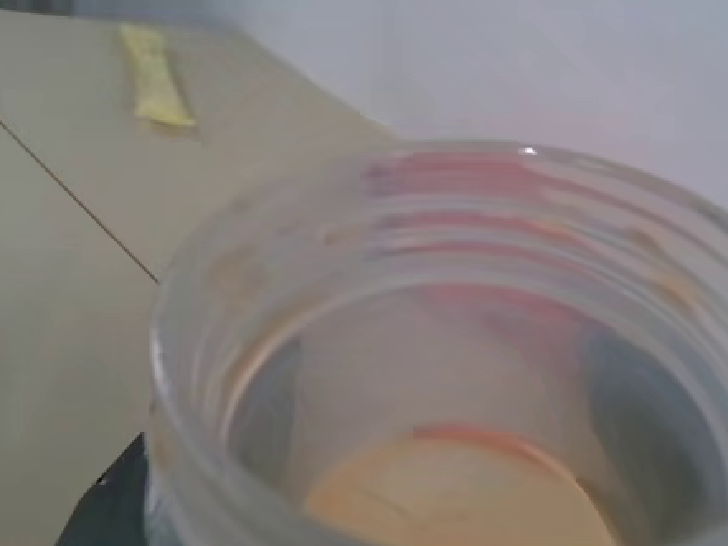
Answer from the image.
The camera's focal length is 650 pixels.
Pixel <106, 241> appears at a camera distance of 40.7 cm.
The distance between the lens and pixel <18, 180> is 43.1 cm.
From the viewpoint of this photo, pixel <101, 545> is 6.3 cm away.
